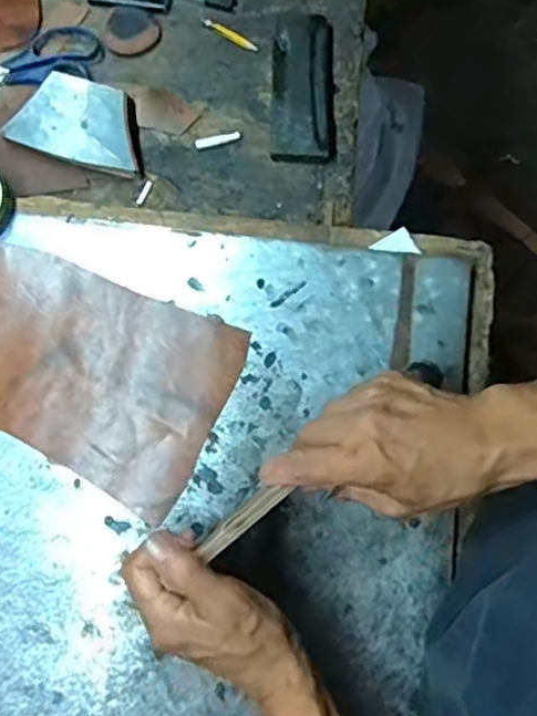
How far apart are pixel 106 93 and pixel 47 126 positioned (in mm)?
61

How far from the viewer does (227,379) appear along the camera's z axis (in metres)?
0.53

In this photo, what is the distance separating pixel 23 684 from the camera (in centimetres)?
49.0

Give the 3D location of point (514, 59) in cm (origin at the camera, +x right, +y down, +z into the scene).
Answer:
(57.9, -71.2, 151.9)

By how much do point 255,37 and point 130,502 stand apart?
0.44 meters

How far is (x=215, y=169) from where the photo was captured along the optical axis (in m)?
0.58

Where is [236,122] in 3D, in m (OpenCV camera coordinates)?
(-0.031, -0.221, 0.585)

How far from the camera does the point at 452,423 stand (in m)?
0.40

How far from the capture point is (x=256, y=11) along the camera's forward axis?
23.78 inches

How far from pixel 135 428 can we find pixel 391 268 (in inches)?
9.44

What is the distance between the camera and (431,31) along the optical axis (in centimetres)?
151.6

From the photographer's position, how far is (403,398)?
1.354 feet

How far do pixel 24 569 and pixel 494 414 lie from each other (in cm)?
35.5

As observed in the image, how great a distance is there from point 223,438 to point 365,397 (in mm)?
145

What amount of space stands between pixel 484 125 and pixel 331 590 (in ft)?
4.49

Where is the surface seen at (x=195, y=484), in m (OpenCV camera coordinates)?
(-0.058, 0.094, 0.513)

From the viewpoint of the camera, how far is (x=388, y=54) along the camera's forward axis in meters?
1.53

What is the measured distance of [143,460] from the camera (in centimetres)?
51.7
